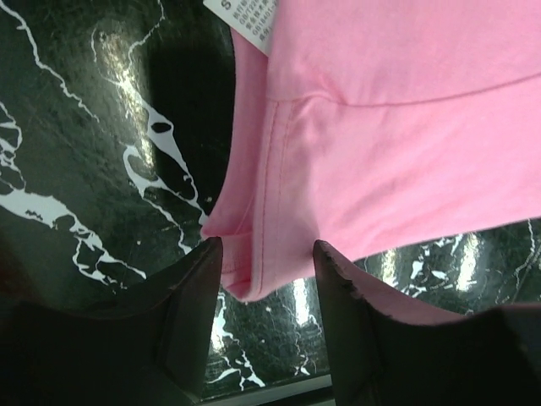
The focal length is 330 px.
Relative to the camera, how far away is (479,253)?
8.04 inches

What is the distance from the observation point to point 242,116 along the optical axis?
0.425ft

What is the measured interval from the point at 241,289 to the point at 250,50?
0.352 ft

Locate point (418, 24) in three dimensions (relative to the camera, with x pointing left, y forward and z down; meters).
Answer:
(-0.054, 0.119, -0.066)

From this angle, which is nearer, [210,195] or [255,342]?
[210,195]

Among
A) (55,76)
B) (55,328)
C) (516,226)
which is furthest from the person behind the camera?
(516,226)

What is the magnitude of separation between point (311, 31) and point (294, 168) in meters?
0.051

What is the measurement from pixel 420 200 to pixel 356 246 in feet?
0.128

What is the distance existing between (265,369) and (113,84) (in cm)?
20.0

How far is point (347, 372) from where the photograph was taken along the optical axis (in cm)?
9.0

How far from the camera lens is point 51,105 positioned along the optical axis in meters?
0.117

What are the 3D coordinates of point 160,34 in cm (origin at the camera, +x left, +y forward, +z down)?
(3.8, 11.2, -5.9)

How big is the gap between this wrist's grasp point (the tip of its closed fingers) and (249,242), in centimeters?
1.0

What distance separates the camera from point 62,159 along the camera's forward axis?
0.128 m

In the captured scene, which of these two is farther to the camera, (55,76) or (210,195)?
(210,195)

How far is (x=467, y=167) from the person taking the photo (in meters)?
0.155

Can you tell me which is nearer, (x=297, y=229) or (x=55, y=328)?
(x=55, y=328)

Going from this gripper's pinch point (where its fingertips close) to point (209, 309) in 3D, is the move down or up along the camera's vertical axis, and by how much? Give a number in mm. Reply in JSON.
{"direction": "down", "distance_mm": 19}

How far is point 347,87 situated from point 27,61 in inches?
4.39

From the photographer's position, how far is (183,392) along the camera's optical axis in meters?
0.090

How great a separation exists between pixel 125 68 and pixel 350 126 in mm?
87

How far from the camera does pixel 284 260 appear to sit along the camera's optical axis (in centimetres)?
15.6

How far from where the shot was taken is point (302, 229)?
15.2cm

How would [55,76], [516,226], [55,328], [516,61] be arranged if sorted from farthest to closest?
[516,226] → [516,61] → [55,76] → [55,328]

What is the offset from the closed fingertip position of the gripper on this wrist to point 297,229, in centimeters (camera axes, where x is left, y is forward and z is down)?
(-1.4, 0.2, -0.9)

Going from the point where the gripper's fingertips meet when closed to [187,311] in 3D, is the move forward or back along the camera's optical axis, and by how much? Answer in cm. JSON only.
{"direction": "back", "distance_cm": 5.8}

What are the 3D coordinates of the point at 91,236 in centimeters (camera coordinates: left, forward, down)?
(8.2, 14.8, 1.4)
